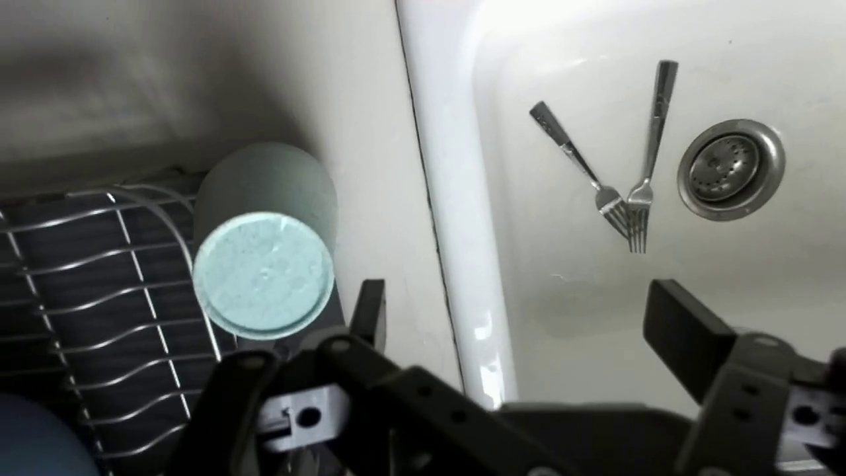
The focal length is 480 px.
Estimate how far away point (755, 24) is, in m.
0.492
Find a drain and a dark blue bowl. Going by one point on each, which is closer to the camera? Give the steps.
Drain: at (727, 168), depth ≈ 54.9 cm
Dark blue bowl: at (39, 439), depth ≈ 34.3 cm
Compare the depths: 34.3 < 54.9
Closer to the camera: dark blue bowl
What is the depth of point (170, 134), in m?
0.382
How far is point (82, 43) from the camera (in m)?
0.366
